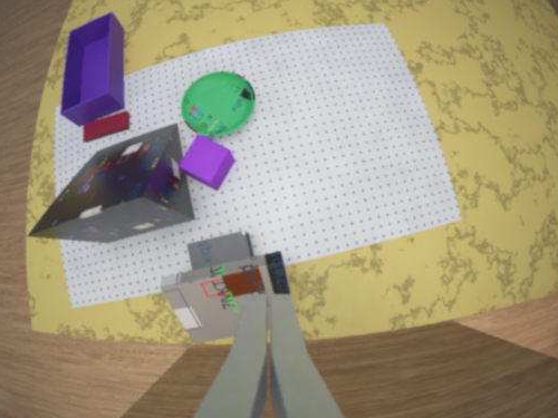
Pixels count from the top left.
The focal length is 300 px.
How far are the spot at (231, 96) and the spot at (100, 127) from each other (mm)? 196
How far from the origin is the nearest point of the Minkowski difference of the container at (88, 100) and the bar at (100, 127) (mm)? 6
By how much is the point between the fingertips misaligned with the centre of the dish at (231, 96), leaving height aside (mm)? 227
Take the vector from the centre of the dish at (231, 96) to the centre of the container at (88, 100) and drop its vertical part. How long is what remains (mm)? 225
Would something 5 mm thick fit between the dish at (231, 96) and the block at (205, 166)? yep
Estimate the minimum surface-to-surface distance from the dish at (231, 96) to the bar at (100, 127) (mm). 83
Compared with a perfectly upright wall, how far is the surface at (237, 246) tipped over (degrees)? 90
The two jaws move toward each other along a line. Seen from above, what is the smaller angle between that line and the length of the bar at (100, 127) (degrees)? 9
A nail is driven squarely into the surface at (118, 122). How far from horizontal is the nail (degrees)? 89
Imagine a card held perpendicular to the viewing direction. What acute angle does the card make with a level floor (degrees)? 9
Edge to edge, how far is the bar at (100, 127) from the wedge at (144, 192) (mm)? 14
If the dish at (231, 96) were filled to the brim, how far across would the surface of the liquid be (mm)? 94
